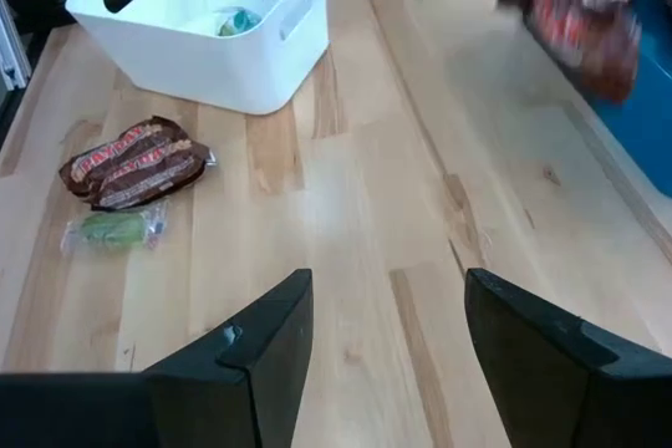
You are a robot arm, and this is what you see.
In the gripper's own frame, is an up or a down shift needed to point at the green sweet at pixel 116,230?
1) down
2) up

1) down

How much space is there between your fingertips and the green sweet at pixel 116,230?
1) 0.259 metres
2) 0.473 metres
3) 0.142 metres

1) 0.259 metres

